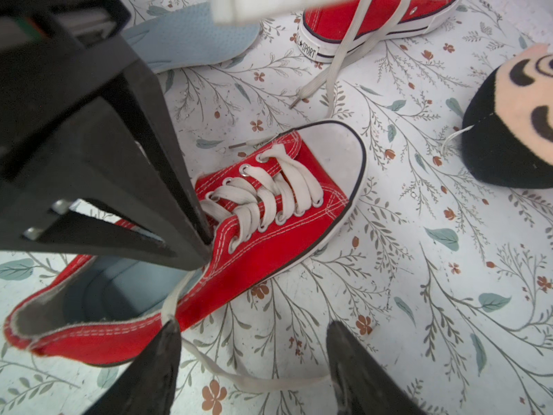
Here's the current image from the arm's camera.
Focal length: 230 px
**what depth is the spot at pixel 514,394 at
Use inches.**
about 8 inches

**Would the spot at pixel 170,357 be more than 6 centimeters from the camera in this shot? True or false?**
true

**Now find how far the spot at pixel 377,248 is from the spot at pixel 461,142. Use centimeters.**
about 15 centimeters

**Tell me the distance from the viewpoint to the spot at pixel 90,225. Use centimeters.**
about 9 centimeters

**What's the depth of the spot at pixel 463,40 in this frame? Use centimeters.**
about 35 centimeters

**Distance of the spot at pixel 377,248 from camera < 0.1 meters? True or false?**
false

